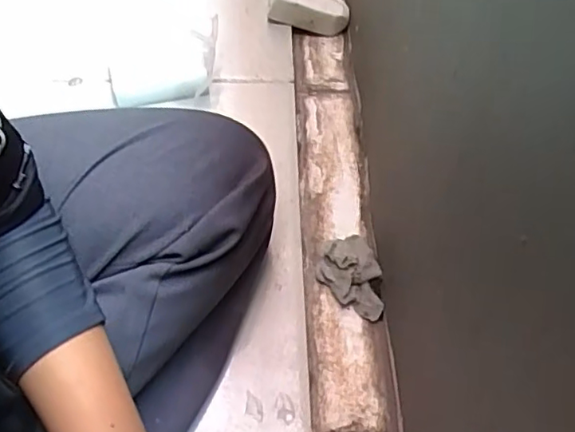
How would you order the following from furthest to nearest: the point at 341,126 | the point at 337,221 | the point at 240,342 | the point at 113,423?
the point at 341,126, the point at 337,221, the point at 240,342, the point at 113,423

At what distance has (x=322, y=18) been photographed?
719 millimetres

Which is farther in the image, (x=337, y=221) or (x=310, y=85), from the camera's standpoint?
(x=310, y=85)

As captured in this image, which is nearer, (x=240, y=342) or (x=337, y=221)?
(x=240, y=342)

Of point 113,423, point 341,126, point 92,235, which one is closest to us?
point 113,423

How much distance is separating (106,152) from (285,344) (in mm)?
224

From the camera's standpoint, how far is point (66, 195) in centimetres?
42.7

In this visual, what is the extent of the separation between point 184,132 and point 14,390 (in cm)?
21.5

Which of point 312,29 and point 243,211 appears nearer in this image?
point 243,211

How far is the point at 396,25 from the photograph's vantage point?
629mm

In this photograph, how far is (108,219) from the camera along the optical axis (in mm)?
419

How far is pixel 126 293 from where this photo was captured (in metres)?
0.423

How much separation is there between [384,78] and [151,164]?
0.343 metres

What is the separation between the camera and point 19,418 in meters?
0.382

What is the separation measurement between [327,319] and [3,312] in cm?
29.1

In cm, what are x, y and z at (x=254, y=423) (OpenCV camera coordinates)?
(-2.7, 17.1, 49.5)

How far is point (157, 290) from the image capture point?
42.7cm

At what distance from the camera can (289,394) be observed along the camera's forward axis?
0.505 m

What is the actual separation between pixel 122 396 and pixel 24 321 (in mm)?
74

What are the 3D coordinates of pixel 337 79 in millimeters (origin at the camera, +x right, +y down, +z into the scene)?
(59, -161, 708)

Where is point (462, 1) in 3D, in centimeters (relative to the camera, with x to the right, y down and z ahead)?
(15.3, -18.7, 52.0)

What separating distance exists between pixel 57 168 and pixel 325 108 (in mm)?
338

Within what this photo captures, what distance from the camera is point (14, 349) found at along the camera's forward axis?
359 mm
